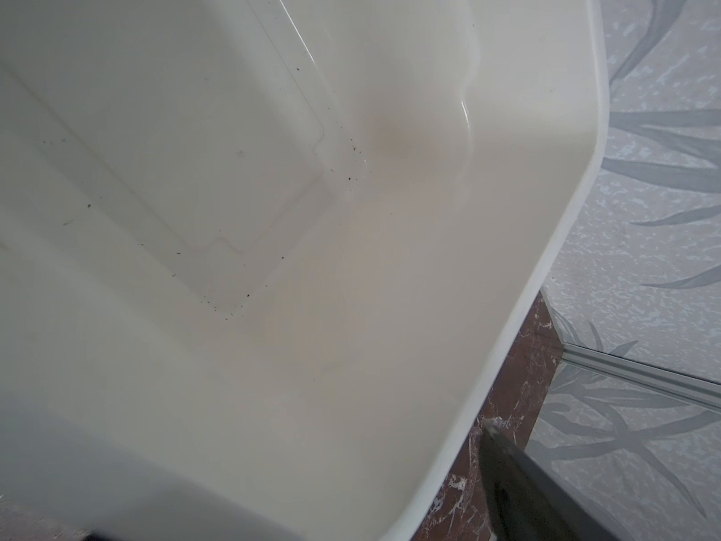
I'd like the distance from the camera to pixel (516, 391).
0.543 m

Distance of pixel (120, 165) from the lens?
0.171 m

What's the camera's distance to pixel (398, 35)?
0.203 m

Estimate how far pixel (516, 391) lies from pixel (603, 77) in the physical scene.
0.501 m

